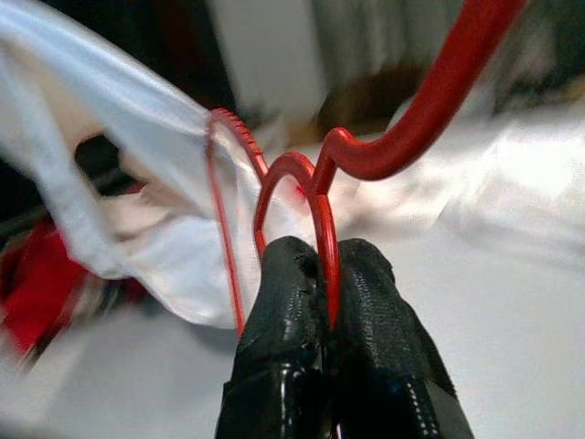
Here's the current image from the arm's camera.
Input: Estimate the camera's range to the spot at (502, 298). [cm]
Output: ~28.3 cm
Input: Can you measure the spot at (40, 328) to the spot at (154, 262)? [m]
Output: ~0.209 m
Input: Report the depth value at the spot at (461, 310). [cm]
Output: ~28.5 cm
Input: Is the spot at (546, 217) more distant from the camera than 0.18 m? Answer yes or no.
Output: Yes
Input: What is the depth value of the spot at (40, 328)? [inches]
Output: ~15.6 in
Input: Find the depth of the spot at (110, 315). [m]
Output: ~0.408 m
